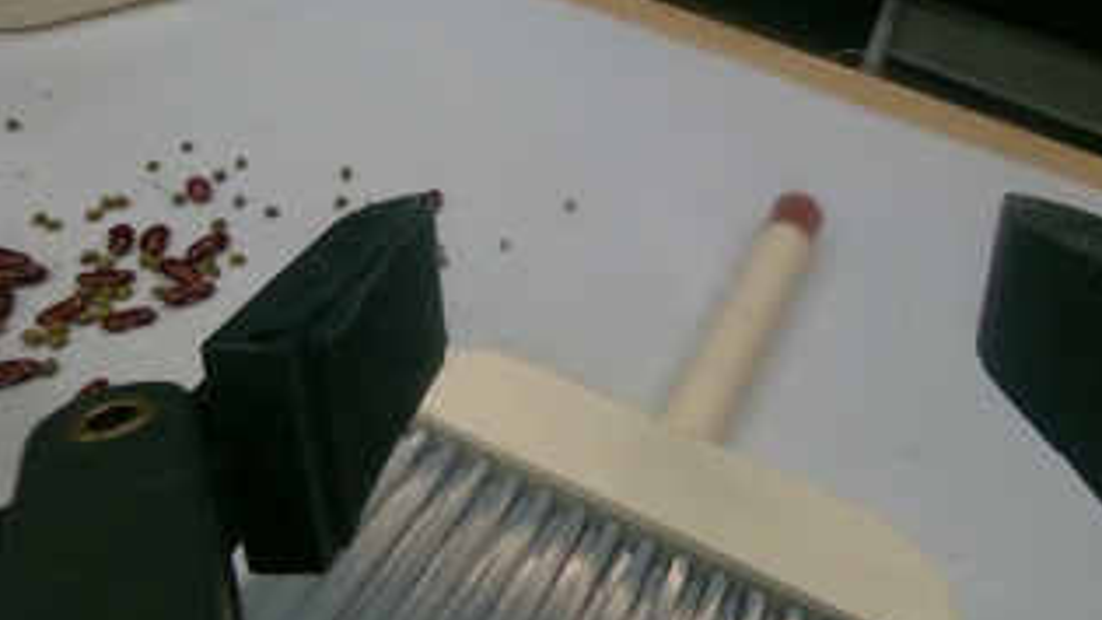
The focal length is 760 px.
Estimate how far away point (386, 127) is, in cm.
35.3
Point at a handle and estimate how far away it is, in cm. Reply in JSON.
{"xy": [722, 366], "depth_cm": 25.1}
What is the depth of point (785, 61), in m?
0.533
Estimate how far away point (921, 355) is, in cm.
28.8
